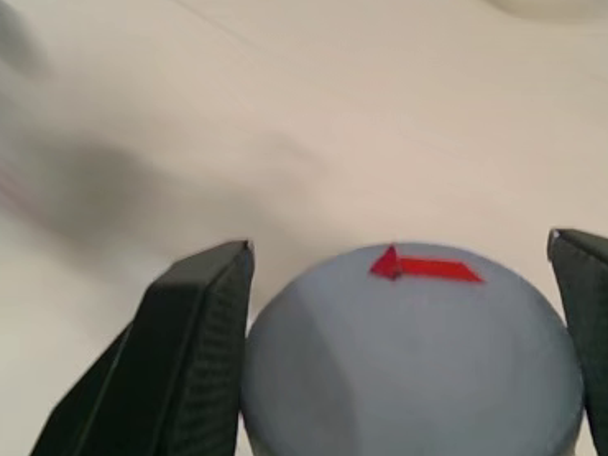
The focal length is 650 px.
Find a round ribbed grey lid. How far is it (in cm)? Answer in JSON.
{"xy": [413, 404], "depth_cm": 7.8}
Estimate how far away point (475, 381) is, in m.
0.080
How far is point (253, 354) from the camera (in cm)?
8.8
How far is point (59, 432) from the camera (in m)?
0.063
